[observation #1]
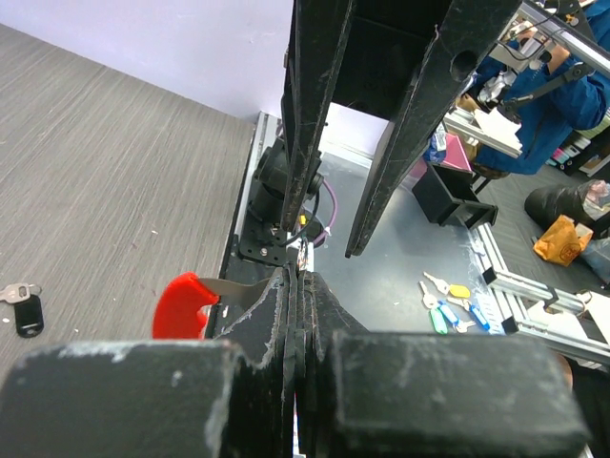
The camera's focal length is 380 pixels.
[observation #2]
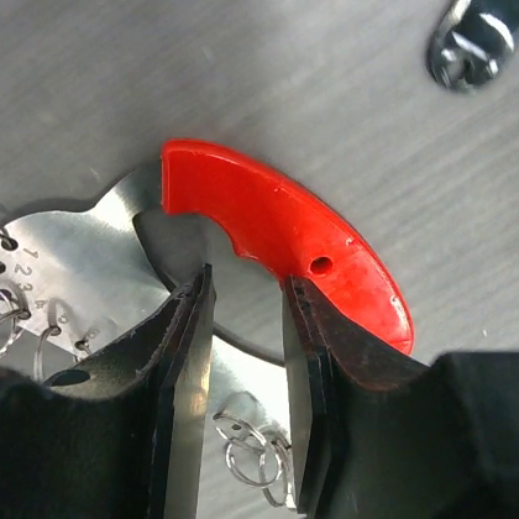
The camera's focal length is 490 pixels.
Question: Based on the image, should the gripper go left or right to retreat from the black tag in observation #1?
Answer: Right.

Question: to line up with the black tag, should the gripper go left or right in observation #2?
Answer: Right.

